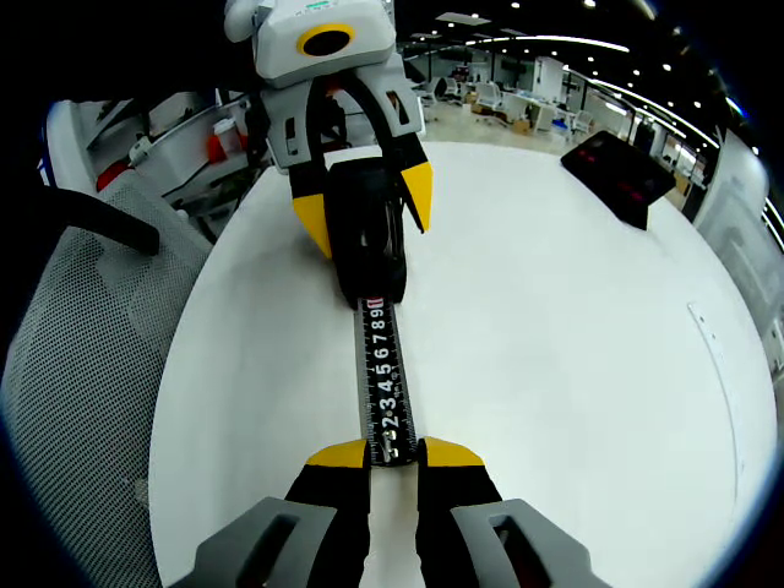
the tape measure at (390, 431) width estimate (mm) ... 24
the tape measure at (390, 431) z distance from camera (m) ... 0.115
